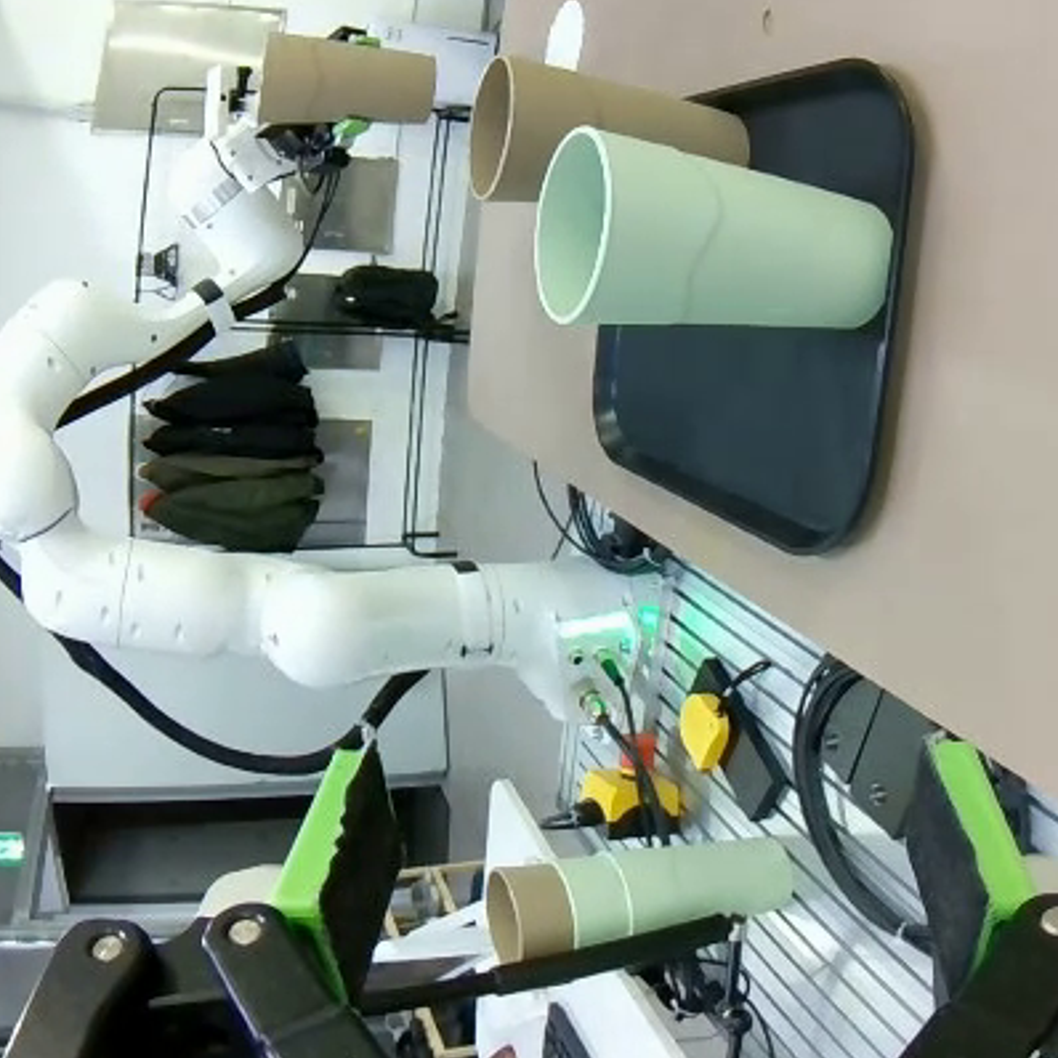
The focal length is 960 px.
Q: Is the width of the mint cup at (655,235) shorter than 6.4 inches?
A: Yep
Q: Which direction must the black tray at (756,421) be moved, horizontally, to be centred in the photograph?
A: Left
Q: Camera-relative depth: does the black tray at (756,421) move closer or farther to get to the mint cup?
A: Closer
